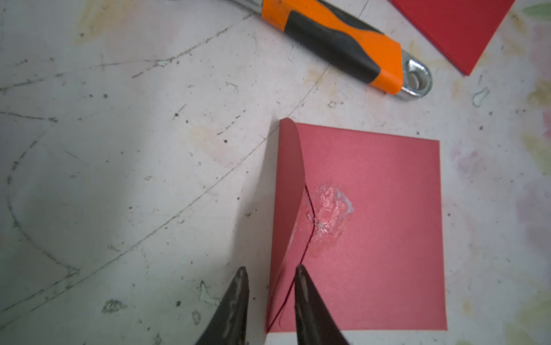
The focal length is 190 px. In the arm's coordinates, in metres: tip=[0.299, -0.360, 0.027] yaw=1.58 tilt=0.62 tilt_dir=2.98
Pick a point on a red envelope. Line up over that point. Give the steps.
Red envelope: pixel (358, 213)
Where the gripper would land: (271, 275)
Offset right in the image ≈ 0.054 m
Offset up in the image ≈ 0.028 m
Image right, in the arm's axes = (cos(yaw), sin(yaw)) = (cos(1.58), sin(1.58)) = (-0.009, 1.000)
Image up, in the arm's axes = (-sin(yaw), cos(yaw)) = (-1.000, -0.009)
Move = offset right × image right + offset up × image up = 0.054 × (-0.009, 1.000) + 0.028 × (-1.000, -0.009) = (-0.028, 0.054) m
New position = tip + move = (0.299, -0.360) + (-0.028, 0.054) = (0.271, -0.306) m
Length of the move = √((-0.028)² + 0.054²) = 0.061 m
Lined up already (within 0.02 m)? 0.061 ≥ 0.02, so no
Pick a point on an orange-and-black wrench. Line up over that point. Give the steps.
Orange-and-black wrench: pixel (335, 35)
Where the gripper would land: (271, 275)
Offset right in the image ≈ 0.036 m
Offset up in the image ≈ 0.123 m
Image right, in the arm's axes = (cos(yaw), sin(yaw)) = (cos(1.58), sin(1.58)) = (-0.009, 1.000)
Image up, in the arm's axes = (-sin(yaw), cos(yaw)) = (-1.000, -0.009)
Move = offset right × image right + offset up × image up = 0.036 × (-0.009, 1.000) + 0.123 × (-1.000, -0.009) = (-0.123, 0.035) m
New position = tip + move = (0.299, -0.360) + (-0.123, 0.035) = (0.176, -0.325) m
Length of the move = √((-0.123)² + 0.035²) = 0.128 m
Lined up already (within 0.02 m)? 0.128 ≥ 0.02, so no
